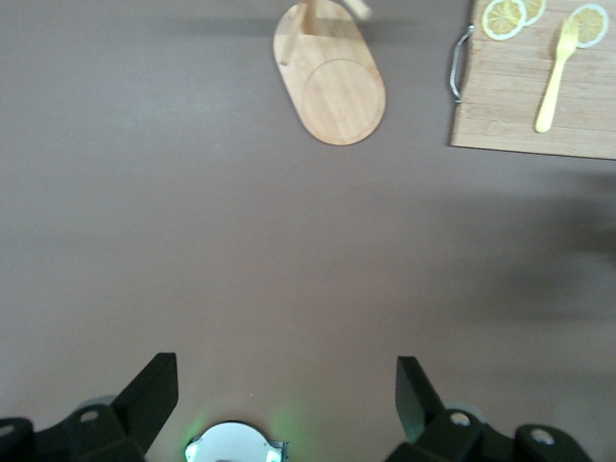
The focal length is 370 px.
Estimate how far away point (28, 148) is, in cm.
61.2
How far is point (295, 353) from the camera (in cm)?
69.7
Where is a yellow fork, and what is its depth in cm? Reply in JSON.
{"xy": [568, 42], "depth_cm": 53.9}
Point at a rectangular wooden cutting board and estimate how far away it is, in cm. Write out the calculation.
Pixel: (505, 76)
Edges: (533, 24), (533, 152)
Size in pixels = 152 − 24 = 128 px
Actual size ≈ 18.5 cm
Depth = focal length × actual size ÷ size in pixels = 370 × 18.5 ÷ 128 = 53.5 cm
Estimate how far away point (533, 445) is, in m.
0.093
